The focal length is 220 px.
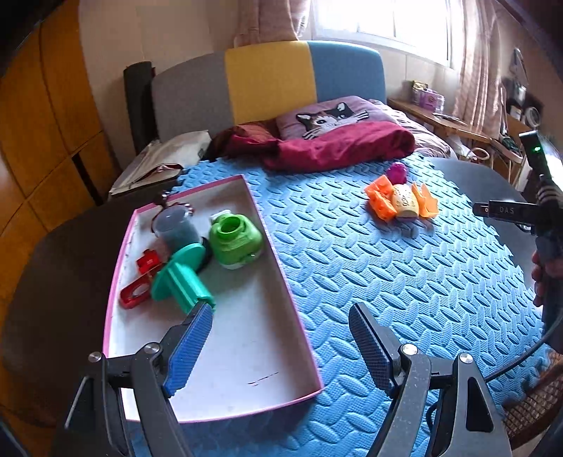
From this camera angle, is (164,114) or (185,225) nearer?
(185,225)

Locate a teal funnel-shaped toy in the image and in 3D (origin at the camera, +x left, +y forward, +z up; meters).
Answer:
(183,277), at (0.088, 0.182, -0.029)

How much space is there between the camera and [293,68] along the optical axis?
69.8cm

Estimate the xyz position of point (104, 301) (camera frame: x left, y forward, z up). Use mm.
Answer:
(253, 228, -81)

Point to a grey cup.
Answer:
[175, 225]

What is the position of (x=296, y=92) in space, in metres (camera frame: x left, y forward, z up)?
(-0.073, 0.764, 0.663)

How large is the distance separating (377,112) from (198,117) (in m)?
0.73

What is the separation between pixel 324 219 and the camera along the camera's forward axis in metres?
0.27

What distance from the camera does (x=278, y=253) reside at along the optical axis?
0.24m

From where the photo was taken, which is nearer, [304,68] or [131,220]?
[131,220]

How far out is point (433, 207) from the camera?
24.7cm

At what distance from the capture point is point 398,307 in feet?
0.60

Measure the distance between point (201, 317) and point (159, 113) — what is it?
41.66 inches

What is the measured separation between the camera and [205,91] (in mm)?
725

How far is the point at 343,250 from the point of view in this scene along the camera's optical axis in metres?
0.24

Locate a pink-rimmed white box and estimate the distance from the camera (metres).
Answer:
[246,351], 0.167 metres

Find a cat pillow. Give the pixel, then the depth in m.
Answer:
(330, 117), 0.667 m

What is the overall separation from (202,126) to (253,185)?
28.06 inches

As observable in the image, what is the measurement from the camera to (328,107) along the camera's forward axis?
0.71 m

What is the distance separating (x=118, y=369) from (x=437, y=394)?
0.22 meters

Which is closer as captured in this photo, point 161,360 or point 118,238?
point 161,360
